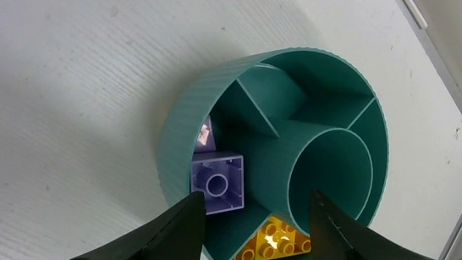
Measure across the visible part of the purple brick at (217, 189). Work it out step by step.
Real span: about 3.4 cm
Endpoints: (217, 152), (217, 212)
Span in pixels = 212 - 152 = 60 px
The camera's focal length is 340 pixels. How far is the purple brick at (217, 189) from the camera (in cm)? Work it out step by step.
Distance = focal length * real span / span in pixels = 340 * 3.4 / 60 = 19.3 cm
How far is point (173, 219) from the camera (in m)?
0.106
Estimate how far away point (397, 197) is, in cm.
40.7
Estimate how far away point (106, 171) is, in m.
0.232
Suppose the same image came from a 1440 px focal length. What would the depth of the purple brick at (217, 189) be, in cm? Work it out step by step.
Distance = focal length * real span / span in pixels = 1440 * 3.4 / 60 = 81.6 cm
